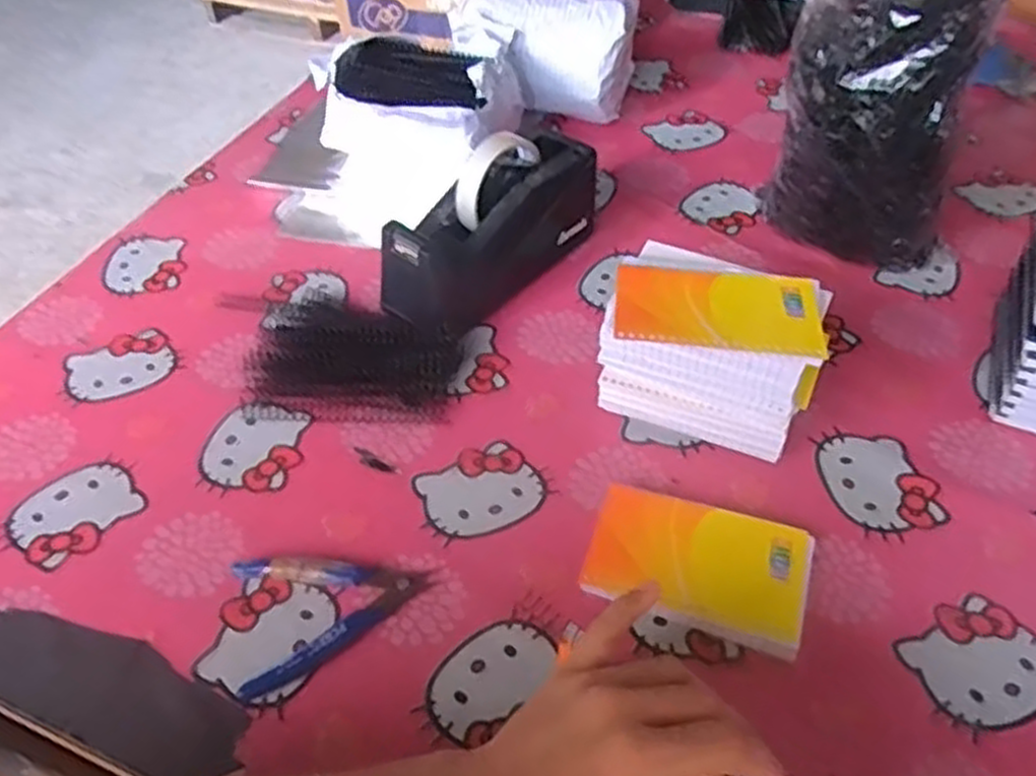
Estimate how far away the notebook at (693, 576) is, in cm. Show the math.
Edge pixels: (593, 530), (807, 597)
Actual span ≈ 14.0 cm
Span in pixels = √((807 - 593)² + (597 - 530)²) = 224 px
Focal length ≈ 810 px
Distance from the camera = focal length · actual span / span in pixels = 810 · 14.0 / 224 = 50.6 cm
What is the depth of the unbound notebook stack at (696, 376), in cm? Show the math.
Edge pixels: (603, 317), (816, 383)
Actual span ≈ 15.5 cm
Span in pixels = √((816 - 603)² + (383 - 317)²) = 223 px
Distance from the camera = focal length · actual span / span in pixels = 810 · 15.5 / 223 = 56.3 cm
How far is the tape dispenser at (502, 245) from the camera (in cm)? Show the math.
Edge pixels: (381, 306), (596, 177)
Actual span ≈ 20.5 cm
Span in pixels = √((596 - 381)² + (306 - 177)²) = 251 px
Distance from the camera = focal length · actual span / span in pixels = 810 · 20.5 / 251 = 66.2 cm
